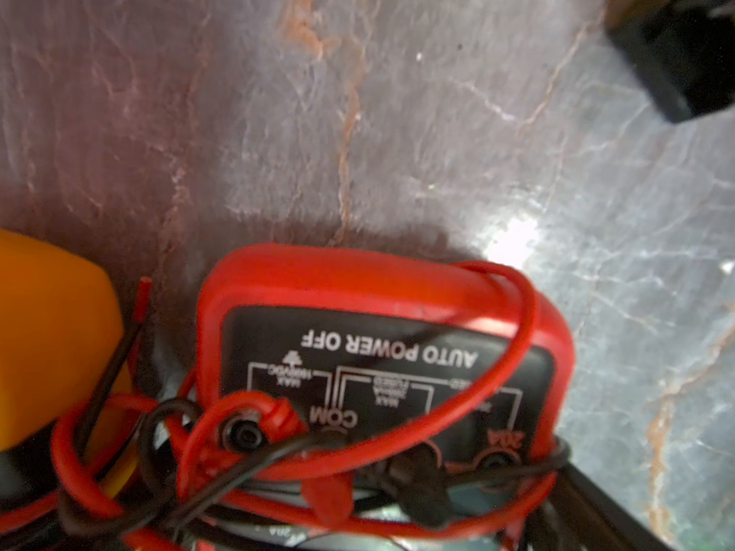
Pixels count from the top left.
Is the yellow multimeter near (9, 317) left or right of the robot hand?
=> Left.
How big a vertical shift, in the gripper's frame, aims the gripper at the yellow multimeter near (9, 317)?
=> 5.6cm up.
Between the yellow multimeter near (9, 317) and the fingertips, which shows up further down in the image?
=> The fingertips.
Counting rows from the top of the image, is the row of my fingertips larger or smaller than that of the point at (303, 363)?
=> Larger.
